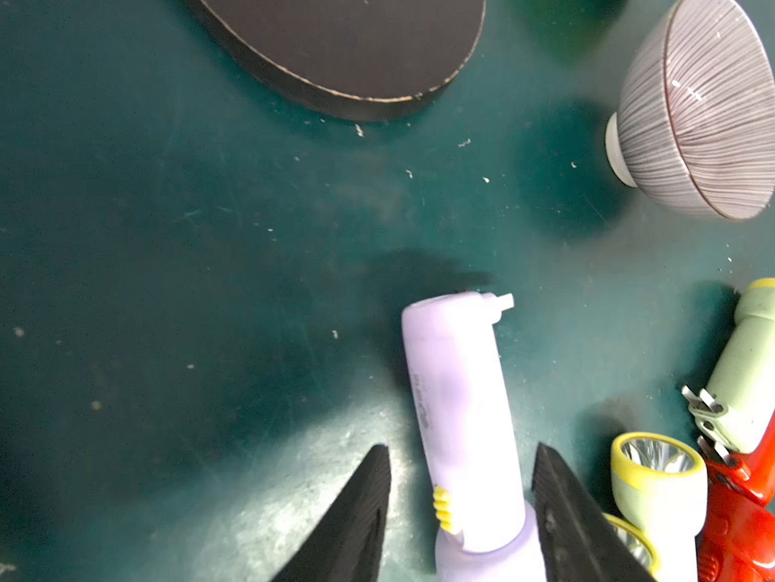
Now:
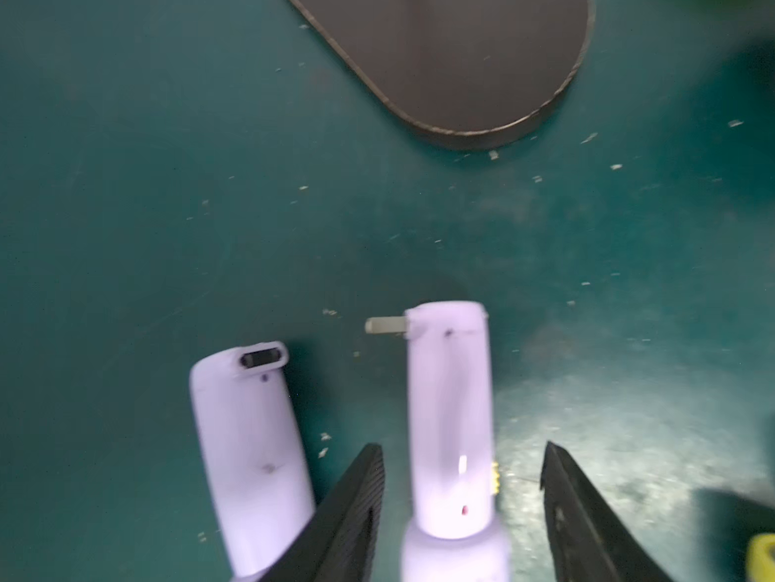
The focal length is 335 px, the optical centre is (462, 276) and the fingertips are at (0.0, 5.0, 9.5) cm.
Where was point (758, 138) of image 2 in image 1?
[585, 182]
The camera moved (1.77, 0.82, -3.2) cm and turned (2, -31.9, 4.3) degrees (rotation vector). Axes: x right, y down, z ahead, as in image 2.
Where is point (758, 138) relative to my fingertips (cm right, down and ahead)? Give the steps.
Same point in image 1: (585, 182)
Lens distortion: small
With the camera's turn undone = (585, 182) rotated by (-2, 31.9, -4.3) degrees = (873, 128)
Parallax in x = 873 - 758 = 115 px
Pixels from centre = 873 - 462 = 411 px
Depth = (focal length * move right - pixels from centre * move ahead) / parallax = (335 * 1.77 - 411 * (-3.2)) / 115 = (592.95 - (-1315.2)) / 115 = 1908.15 / 115 = 16.6 cm
Right of the camera ~ 14.7 cm
Down from the camera ~ -6.4 cm
Offset = (right, down, depth) - fingertips = (14.7, -6.4, 16.6) - (0.0, 5.0, 9.5) = (14.7, -11.4, 7.1) cm
Between the fingers? no
